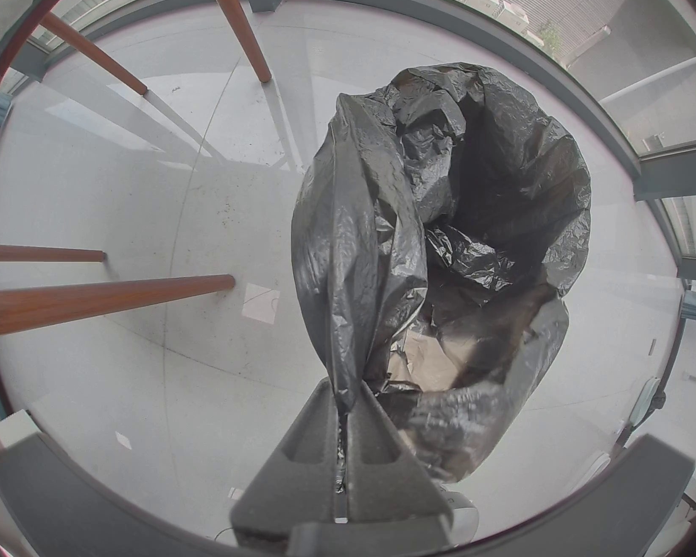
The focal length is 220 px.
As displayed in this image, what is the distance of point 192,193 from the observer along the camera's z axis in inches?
13.81

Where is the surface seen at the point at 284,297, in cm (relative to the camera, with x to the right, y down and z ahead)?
(-11.5, 3.6, 39.4)

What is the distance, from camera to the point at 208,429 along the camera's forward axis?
416 mm

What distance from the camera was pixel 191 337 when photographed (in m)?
0.387

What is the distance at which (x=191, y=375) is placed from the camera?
39.6 centimetres

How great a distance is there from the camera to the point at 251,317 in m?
0.393

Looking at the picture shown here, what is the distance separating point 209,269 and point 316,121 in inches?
13.76

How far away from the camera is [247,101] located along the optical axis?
334 mm

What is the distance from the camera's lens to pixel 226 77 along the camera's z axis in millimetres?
318

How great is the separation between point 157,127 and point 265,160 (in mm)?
295

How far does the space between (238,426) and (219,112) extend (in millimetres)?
693

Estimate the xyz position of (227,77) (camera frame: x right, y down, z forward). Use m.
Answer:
(-0.253, -0.430, 0.319)

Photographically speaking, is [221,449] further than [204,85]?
Yes

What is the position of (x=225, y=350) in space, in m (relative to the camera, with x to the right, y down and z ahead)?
(-0.244, 0.149, 0.396)

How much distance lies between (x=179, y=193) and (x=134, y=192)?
0.134 metres

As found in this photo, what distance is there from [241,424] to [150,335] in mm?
290

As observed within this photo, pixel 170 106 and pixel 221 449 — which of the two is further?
pixel 221 449

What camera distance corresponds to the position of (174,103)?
31.3cm

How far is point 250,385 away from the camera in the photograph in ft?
1.343

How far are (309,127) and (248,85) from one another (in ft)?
0.579
